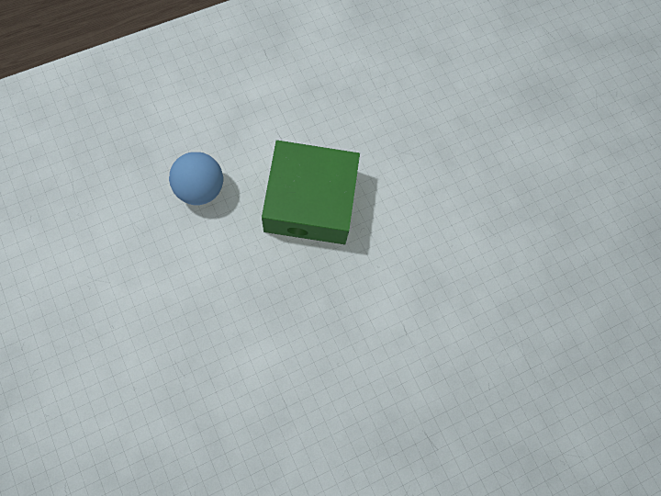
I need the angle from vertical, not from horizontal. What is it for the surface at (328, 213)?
90°
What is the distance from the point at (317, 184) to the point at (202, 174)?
8 cm
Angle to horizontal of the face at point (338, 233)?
89°
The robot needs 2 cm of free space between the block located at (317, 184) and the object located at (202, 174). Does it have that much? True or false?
True
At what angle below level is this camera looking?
72°
